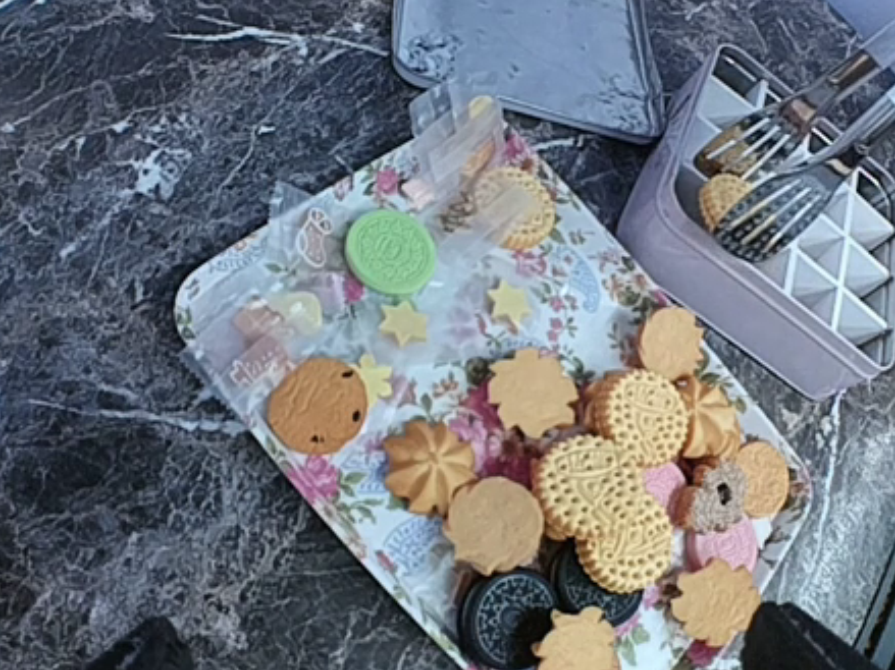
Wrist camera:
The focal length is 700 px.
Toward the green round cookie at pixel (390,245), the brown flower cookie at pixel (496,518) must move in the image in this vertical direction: up.
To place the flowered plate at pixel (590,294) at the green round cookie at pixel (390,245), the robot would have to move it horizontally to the left in the image.
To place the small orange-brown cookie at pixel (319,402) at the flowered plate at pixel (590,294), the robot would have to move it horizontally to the right in the image.
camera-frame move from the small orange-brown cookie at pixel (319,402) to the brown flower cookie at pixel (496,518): 7.4 centimeters to the right, 4.7 centimeters down and 0.8 centimeters back
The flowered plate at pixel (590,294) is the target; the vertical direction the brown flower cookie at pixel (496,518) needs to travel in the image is up.
